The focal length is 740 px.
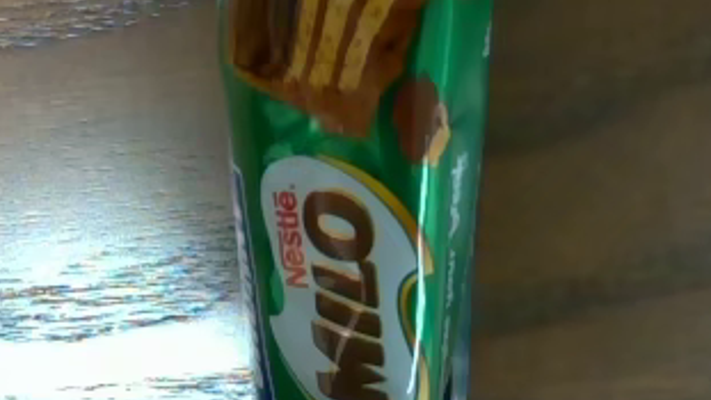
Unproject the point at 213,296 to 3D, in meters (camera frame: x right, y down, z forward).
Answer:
(-0.019, 0.013, 0.096)

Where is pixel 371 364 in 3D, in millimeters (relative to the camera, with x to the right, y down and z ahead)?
(1, 14, 65)

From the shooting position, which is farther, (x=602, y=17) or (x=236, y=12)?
(x=602, y=17)

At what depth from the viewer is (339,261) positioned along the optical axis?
6.2 cm

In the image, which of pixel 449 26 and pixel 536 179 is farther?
pixel 536 179

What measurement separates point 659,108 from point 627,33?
0.01 metres

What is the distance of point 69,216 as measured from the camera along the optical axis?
0.09 meters

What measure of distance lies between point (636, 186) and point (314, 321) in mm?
49

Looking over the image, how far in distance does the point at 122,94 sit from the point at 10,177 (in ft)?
0.06

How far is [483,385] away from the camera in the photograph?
0.10 meters

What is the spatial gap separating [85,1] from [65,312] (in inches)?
1.59

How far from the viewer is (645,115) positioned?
0.09 meters

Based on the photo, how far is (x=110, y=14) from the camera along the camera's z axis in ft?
0.28

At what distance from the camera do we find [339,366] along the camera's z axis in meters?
0.07

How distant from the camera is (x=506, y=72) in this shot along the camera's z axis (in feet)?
0.29

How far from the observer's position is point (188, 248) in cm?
9.4

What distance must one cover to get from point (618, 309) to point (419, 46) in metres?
0.06

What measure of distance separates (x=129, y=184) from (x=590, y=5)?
0.191ft

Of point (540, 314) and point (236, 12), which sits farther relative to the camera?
point (540, 314)

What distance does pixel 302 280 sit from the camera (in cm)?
6.3

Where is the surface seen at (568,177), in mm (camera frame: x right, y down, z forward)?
(26, -3, 92)
